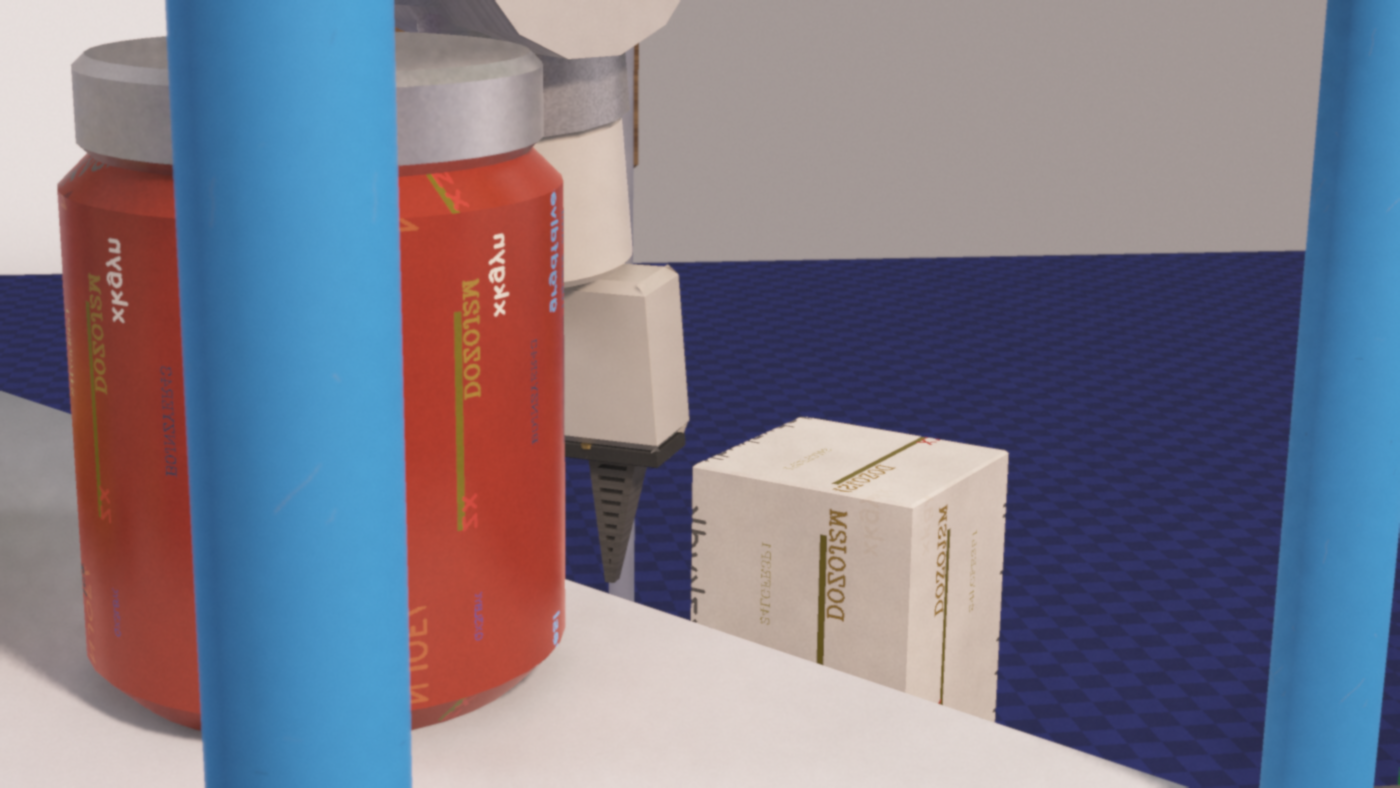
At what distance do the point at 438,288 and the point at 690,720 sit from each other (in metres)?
0.08

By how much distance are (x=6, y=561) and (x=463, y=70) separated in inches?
6.07

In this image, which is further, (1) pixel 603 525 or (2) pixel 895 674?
(1) pixel 603 525

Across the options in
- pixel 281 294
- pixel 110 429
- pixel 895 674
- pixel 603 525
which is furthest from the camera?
pixel 603 525

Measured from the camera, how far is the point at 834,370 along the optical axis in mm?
4089

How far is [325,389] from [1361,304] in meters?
0.17

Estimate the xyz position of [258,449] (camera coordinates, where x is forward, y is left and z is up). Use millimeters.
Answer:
(143, 30, -4)

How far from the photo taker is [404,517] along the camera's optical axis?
0.15 metres

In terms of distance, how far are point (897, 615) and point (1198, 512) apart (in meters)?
2.73

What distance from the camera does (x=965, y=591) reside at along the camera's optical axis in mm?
648

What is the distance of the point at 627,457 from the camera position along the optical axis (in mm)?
752

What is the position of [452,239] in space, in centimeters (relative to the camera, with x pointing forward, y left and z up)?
(30.4, 3.5, 2.2)

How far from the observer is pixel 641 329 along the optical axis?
0.73m

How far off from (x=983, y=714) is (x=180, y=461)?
41.4cm

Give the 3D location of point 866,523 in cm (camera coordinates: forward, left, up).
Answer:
(61.5, -4.8, -3.7)

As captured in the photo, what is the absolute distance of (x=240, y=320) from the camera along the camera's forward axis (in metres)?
0.14

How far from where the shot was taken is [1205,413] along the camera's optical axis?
3814mm

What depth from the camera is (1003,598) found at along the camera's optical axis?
113.02 inches

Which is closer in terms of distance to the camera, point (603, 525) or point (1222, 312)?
point (603, 525)

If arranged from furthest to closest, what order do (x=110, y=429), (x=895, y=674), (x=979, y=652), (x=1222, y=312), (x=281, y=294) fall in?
(x=1222, y=312) → (x=979, y=652) → (x=895, y=674) → (x=110, y=429) → (x=281, y=294)

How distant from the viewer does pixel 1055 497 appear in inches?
130.52

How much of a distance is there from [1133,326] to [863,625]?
13.028 feet
